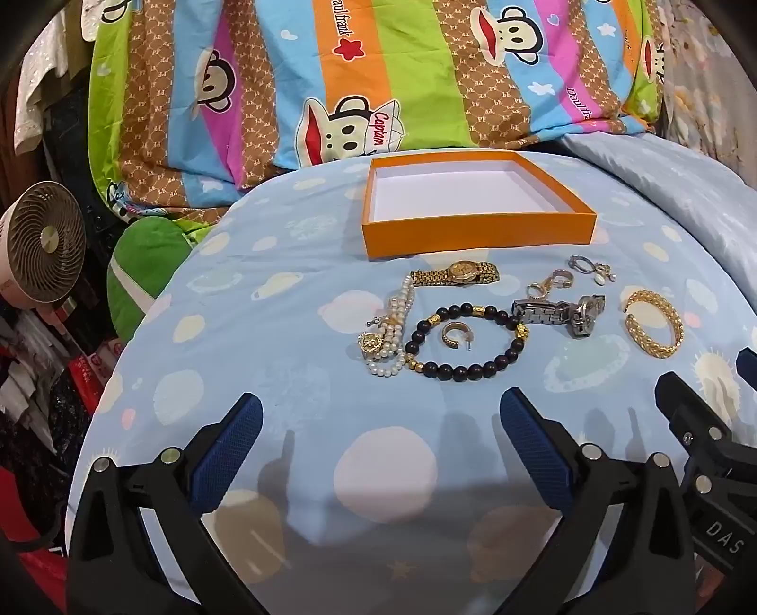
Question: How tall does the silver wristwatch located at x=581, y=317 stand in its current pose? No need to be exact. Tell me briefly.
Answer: It's 18 mm tall.

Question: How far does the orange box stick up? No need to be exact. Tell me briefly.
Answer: I'd say 33 mm.

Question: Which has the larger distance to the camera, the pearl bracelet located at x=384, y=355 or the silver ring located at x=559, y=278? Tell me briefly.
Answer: Probably the silver ring.

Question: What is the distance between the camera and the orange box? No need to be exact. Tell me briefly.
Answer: Depth: 298 mm.

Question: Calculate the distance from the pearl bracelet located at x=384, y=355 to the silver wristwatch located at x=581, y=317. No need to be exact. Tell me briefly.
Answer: Around 119 mm, point to point.

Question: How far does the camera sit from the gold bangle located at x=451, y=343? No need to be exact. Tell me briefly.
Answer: Roughly 160 mm.

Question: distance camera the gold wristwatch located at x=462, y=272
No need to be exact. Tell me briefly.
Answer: Estimated at 199 mm.

